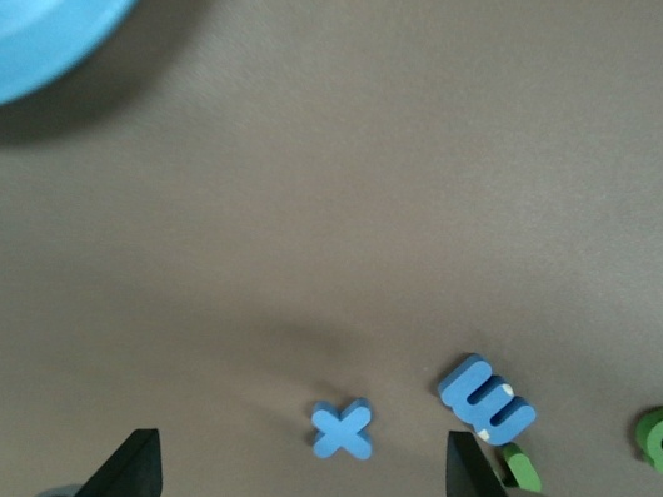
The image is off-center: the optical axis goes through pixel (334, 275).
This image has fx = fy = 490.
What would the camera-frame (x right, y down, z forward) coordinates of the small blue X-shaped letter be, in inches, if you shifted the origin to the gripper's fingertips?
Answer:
(0.5, 0.1, 1.5)
